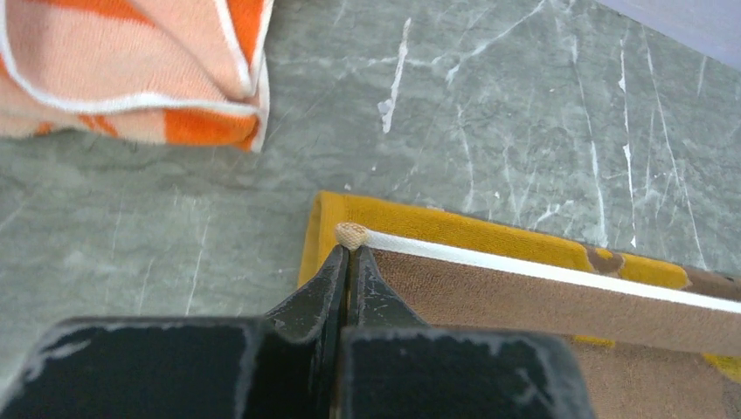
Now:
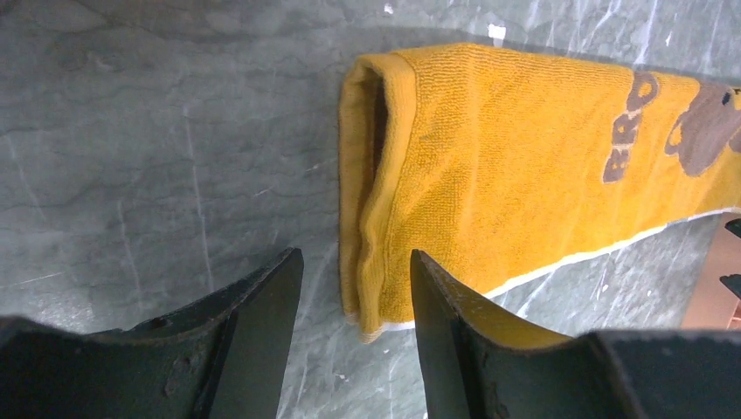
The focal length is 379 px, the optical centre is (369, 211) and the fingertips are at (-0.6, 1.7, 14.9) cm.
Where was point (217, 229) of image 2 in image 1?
[201, 293]
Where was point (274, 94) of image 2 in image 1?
[263, 220]
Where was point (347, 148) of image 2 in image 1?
[303, 264]
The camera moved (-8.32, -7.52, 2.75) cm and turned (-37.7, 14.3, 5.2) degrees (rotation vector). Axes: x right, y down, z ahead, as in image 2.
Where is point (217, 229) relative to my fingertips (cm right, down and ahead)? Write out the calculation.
In image 1: (201, 293)
Lens distortion: small
With the camera's turn undone = (201, 293) rotated by (37.7, -14.3, -5.2) degrees = (47, 46)
Shift in y = 46 - 229 = -183 px
Pixels from centre = 46 - 211 = -165 px
Depth = (focal length · move down - pixels from centre · move ahead) / shift = (379 · (-7.52) - (-165) · 2.75) / (-183) = (-2850.08 - (-453.75)) / (-183) = -2396.33 / (-183) = 13.1 cm
Right of the camera = (x - centre x) · depth / focal length = (217 - 369) · 13.1 / 379 = -5.3 cm
Down from the camera = (y - centre y) · depth / focal length = (229 - 211) · 13.1 / 379 = 0.6 cm
Offset = (right, down, depth) - fingertips = (-5.3, 0.6, 13.1) - (-0.6, 1.7, 14.9) = (-4.7, -1.1, -1.8) cm
Would the fingertips close on that exact spot? no
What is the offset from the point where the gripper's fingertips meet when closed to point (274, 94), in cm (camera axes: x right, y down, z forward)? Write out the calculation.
In image 1: (263, 220)
Lens distortion: small
With the camera's turn undone = (263, 220) rotated by (37.7, -14.3, -5.2) degrees = (92, -67)
Shift in x = 92 - 274 = -182 px
Pixels from centre = 92 - 369 = -277 px
Depth = (focal length · move right - pixels from centre · move ahead) / shift = (379 · (-8.32) - (-277) · 2.75) / (-182) = (-3153.28 - (-761.75)) / (-182) = -2391.53 / (-182) = 13.1 cm
Right of the camera = (x - centre x) · depth / focal length = (274 - 369) · 13.1 / 379 = -3.3 cm
Down from the camera = (y - centre y) · depth / focal length = (94 - 211) · 13.1 / 379 = -4.0 cm
Offset = (right, down, depth) - fingertips = (-3.3, -4.0, 13.1) - (-0.6, 1.7, 14.9) = (-2.7, -5.7, -1.8) cm
Would the fingertips close on that exact spot? no
